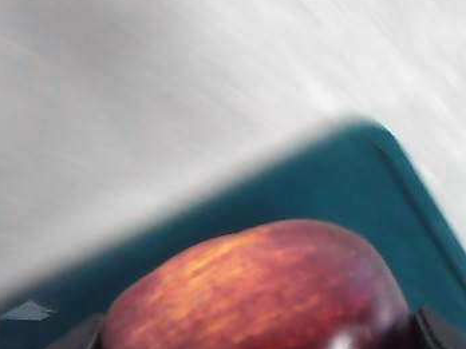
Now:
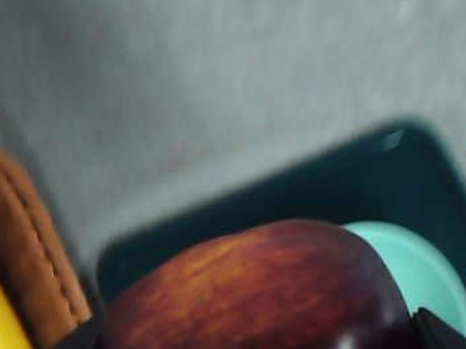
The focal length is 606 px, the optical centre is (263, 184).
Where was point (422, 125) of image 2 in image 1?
[381, 126]
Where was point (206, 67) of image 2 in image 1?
[115, 70]
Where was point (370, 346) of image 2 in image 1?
on the gripper
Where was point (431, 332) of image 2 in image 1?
on the gripper
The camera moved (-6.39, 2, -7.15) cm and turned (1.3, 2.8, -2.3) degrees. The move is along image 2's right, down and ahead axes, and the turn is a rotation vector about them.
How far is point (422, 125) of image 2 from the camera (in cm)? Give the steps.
In image 1: (381, 126)
Lens distortion: small
With the camera's turn undone = (381, 126) rotated by (-1.3, -2.8, 2.3) degrees = (352, 144)
Shift in x = 352 - 422 = -70 px
Pixels from centre = 352 - 263 = 89 px
Depth = (focal length * move right - pixels from centre * move ahead) / shift = (606 * (-6.39) - 89 * (-7.15)) / (-70) = (-3872.34 - (-636.35)) / (-70) = -3235.99 / (-70) = 46.2 cm
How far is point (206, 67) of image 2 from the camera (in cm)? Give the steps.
In image 1: (115, 70)
Lens distortion: small
With the camera's turn undone = (115, 70) rotated by (-1.3, -2.8, 2.3) degrees = (88, 76)
Shift in x = 88 - 206 = -118 px
Pixels from centre = 88 - 263 = -175 px
Depth = (focal length * move right - pixels from centre * move ahead) / shift = (606 * (-6.39) - (-175) * (-7.15)) / (-118) = (-3872.34 - 1251.25) / (-118) = -5123.59 / (-118) = 43.4 cm
